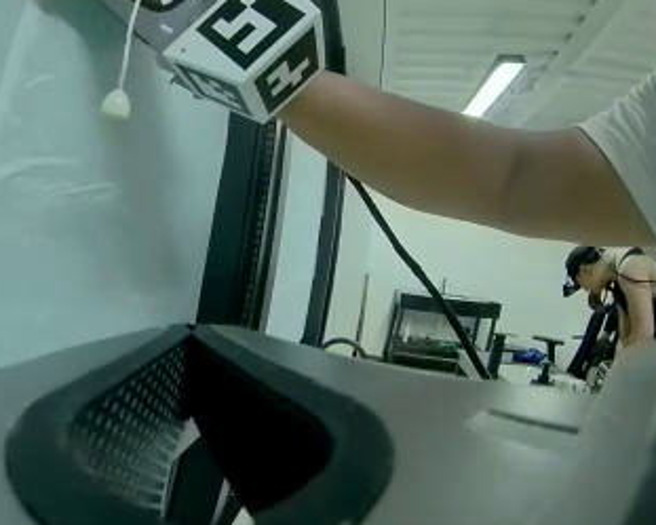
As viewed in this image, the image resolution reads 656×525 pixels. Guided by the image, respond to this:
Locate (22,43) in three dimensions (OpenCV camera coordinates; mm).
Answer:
(-207, -151, 116)

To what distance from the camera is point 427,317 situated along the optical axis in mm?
3182

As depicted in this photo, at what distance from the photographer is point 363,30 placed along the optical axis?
1879 mm

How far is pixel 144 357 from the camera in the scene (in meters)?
0.082

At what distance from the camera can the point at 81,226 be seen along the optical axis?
22.8 centimetres

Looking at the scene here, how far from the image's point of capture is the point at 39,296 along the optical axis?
19.7cm

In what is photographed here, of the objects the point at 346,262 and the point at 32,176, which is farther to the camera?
the point at 346,262

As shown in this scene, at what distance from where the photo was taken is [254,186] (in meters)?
0.516

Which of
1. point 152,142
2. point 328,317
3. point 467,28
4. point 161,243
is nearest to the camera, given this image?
point 152,142

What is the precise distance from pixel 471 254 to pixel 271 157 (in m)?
3.065

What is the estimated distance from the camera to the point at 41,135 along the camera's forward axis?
0.161m

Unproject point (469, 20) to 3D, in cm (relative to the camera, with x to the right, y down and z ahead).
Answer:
(112.7, -153.8, 190.8)

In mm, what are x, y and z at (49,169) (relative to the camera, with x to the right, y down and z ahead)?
(-214, -64, 177)

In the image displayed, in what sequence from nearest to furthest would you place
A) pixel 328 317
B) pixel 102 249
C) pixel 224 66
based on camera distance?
1. pixel 224 66
2. pixel 102 249
3. pixel 328 317

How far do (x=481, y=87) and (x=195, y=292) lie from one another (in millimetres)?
3054

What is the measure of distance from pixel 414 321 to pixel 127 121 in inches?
124.41

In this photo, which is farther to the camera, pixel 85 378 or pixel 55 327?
pixel 55 327

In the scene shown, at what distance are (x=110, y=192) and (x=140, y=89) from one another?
124 mm

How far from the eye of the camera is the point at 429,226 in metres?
3.174

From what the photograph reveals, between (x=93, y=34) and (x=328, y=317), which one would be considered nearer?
(x=93, y=34)

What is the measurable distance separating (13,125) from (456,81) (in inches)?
131.88

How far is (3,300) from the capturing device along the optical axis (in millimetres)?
162

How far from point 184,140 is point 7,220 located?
0.270 meters
